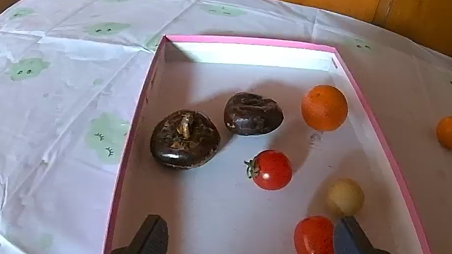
### As the image shows it, is the red tomato at pixel x=313, y=234 left or right of the dark round fruit at pixel x=184, y=140?
right

### Is the dark round fruit at pixel x=184, y=140 too wide for the fingers, given they open to 8cm? Return a boolean.
false

### If the robot picked up the dark round fruit at pixel x=184, y=140 and carried it over to the red tomato at pixel x=313, y=234, would it move up or down in the image?
down

